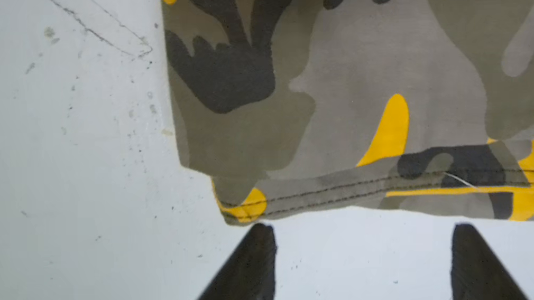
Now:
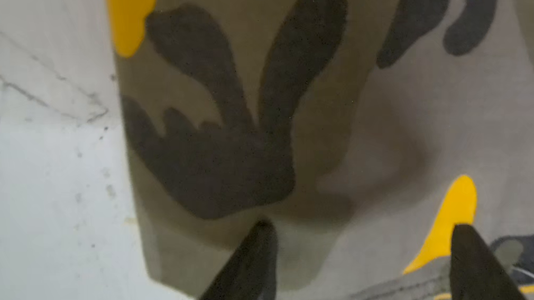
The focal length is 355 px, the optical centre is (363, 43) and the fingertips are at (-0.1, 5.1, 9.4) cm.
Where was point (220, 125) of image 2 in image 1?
[228, 45]
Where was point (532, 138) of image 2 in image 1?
[444, 67]
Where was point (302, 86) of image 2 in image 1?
[276, 16]
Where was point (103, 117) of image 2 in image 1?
[149, 54]
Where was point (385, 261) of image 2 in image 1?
[342, 153]
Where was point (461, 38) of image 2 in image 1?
out of view
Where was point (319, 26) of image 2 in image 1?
out of view
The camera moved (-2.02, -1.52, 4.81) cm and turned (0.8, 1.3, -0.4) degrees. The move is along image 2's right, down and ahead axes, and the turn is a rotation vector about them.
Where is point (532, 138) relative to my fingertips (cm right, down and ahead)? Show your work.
In image 1: (444, 67)
Lens distortion: small
Without the rotation = (444, 67) rotated by (-0.8, -1.3, 0.4) degrees = (435, 72)
Disparity in x = 435 − 532 = -97 px
Pixels from centre = 435 − 363 = 72 px
Depth = (focal length × move right − pixels from centre × move ahead) ÷ disparity = (355 × (-2.02) − 72 × 4.81) ÷ (-97) = (-717.1 − 346.32) ÷ (-97) = -1063.42 ÷ (-97) = 11.0 cm
Right of the camera ≈ 5.2 cm
Down from the camera ≈ 2.7 cm
Offset = (right, down, depth) − fingertips = (5.2, 2.7, 11.0) − (-0.1, 5.1, 9.4) = (5.3, -2.4, 1.6) cm
Between the fingers? no
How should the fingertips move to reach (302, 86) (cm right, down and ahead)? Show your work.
In image 1: (276, 16)
Lens distortion: small, but non-square pixels can throw off triangulation
Depth ≈ 9.3 cm
Right of the camera = (x − centre x) × depth ÷ focal length = (302 − 363) × 9.3 ÷ 355 = -1.6 cm
Down from the camera = (y − centre y) × depth ÷ focal length = (86 − 43) × 9.3 ÷ 355 = 1.1 cm
Offset = (right, down, depth) − fingertips = (-1.6, 1.1, 9.3) − (-0.1, 5.1, 9.4) = (-1.5, -4.0, -0.1) cm
Between the fingers? no
